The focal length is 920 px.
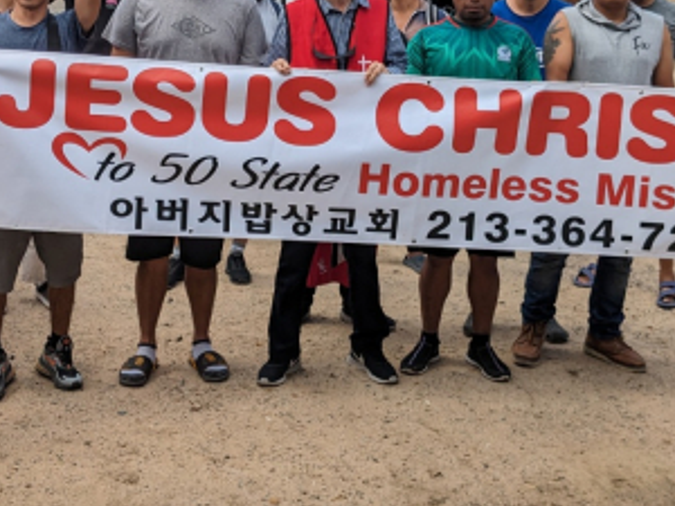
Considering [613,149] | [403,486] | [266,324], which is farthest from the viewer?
[266,324]

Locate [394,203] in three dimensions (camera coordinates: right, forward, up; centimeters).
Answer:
(27, 431, 23)

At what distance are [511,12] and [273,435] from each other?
9.45 ft

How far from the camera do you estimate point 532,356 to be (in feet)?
16.0

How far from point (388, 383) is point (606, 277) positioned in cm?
129

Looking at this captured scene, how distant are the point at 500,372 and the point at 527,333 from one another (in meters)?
0.37

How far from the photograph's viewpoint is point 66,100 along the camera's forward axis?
406 centimetres

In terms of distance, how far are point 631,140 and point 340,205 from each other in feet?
4.61

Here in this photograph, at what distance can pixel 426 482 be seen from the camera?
3.69 meters

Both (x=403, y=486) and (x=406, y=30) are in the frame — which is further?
(x=406, y=30)

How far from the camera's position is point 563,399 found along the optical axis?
178 inches

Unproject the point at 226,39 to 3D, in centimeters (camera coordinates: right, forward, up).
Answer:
(-52, 420, 99)

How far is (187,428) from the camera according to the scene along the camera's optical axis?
4.02 metres

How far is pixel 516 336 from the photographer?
5.32 metres

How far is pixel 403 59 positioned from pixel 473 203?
77cm

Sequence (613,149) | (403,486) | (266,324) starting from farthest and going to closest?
(266,324) > (613,149) > (403,486)

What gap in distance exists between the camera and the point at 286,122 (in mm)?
4201

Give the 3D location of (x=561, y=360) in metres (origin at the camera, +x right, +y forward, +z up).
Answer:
(1.19, 5.01, -0.57)

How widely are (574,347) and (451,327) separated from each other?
2.30 ft

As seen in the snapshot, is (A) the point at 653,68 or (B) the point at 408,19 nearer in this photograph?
(A) the point at 653,68

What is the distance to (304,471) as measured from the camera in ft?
12.2

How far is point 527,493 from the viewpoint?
3653 mm

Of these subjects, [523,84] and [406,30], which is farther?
[406,30]
